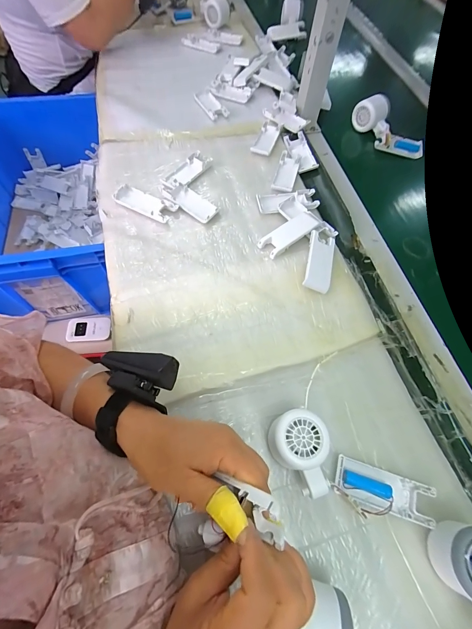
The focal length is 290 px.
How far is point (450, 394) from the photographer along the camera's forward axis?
1.220 ft

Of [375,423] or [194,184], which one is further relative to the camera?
[194,184]

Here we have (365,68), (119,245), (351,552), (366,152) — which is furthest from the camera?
(365,68)

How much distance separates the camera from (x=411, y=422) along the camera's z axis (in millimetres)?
353

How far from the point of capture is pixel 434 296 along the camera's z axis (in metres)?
0.513

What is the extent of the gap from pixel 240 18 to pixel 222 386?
114.7 centimetres

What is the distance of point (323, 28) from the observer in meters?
0.500

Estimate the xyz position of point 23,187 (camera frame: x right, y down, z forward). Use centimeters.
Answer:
(-61.7, -36.9, 83.4)

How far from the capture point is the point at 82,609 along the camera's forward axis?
19.0cm

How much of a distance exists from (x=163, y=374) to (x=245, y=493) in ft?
0.383

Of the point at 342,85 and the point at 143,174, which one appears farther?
the point at 342,85

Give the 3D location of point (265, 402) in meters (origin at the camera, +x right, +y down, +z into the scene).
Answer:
(0.036, 0.109, 0.357)

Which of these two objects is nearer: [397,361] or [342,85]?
[397,361]

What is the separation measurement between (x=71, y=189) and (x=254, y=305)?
0.721 meters

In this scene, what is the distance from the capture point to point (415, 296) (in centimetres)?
43.8

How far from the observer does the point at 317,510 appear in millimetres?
312

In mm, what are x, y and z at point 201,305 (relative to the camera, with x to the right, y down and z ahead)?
(-49, -13, 402)

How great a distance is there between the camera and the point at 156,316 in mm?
390

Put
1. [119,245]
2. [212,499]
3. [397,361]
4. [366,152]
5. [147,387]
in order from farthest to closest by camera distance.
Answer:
[366,152] > [119,245] > [397,361] > [147,387] > [212,499]

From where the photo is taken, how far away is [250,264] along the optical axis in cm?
44.1

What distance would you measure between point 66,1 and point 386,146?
0.728m

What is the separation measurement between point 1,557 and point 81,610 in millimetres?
81

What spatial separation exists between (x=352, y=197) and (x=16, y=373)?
56.4cm
